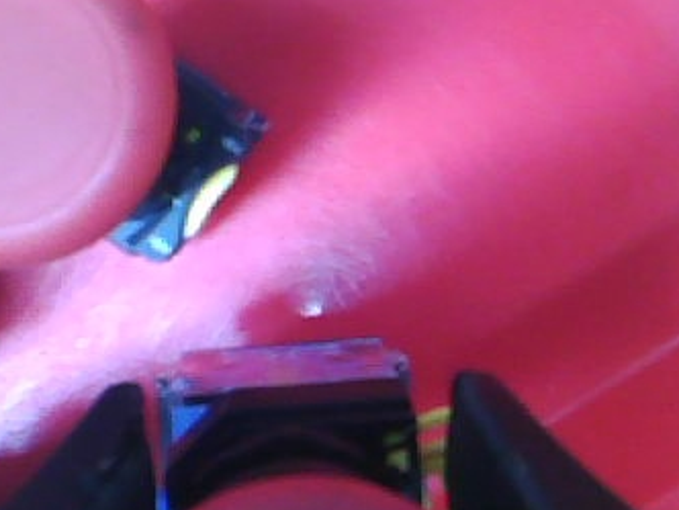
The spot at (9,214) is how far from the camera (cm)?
~11.2 centimeters

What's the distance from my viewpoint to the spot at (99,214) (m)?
~0.113 meters

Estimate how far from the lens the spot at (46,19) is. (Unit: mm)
~110 millimeters

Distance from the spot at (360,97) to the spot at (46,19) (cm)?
~8.4 centimeters

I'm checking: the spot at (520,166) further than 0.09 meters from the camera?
yes

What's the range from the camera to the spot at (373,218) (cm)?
~18.6 centimeters

